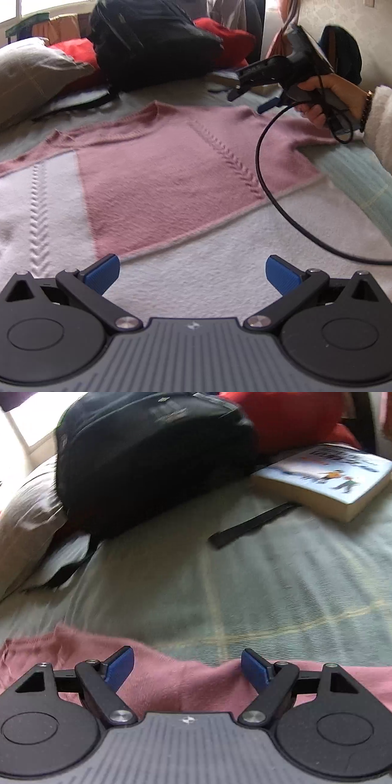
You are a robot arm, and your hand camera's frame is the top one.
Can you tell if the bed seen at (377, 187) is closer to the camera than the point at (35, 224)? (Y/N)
N

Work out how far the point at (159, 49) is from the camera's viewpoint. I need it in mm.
444 mm

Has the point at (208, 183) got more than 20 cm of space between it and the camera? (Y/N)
Y

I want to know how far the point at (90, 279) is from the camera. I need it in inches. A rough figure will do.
4 in

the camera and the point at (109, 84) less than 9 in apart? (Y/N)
N

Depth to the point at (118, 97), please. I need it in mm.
482 mm

